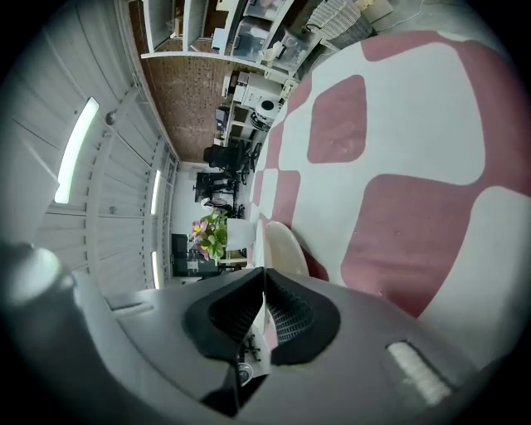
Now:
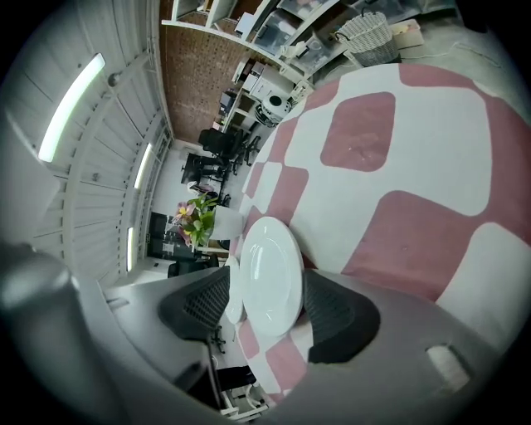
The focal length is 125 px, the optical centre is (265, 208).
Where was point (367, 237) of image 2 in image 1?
[359, 227]
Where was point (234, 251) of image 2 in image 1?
[251, 258]
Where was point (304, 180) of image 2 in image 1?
[297, 181]
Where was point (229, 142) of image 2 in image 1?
[232, 154]
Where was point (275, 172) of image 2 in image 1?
[272, 178]
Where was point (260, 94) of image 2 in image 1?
[251, 102]
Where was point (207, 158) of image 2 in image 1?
[215, 174]
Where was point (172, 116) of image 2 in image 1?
[174, 141]
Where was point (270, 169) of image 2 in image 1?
[269, 176]
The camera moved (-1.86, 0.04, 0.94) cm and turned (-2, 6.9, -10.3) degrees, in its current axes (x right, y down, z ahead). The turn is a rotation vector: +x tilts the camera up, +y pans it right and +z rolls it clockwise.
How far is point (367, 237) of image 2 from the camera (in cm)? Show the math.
Match in image 1: (359, 227)
Lens distortion: too large to triangulate
Depth ≈ 7.3 cm
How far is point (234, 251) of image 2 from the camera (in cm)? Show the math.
Match in image 1: (251, 258)
Lens distortion: small
Without the rotation = (251, 258) rotated by (2, -6.9, 10.3) degrees = (227, 250)
Parallax in x = 227 − 234 = -7 px, too small to triangulate
Depth ≈ 30.7 cm
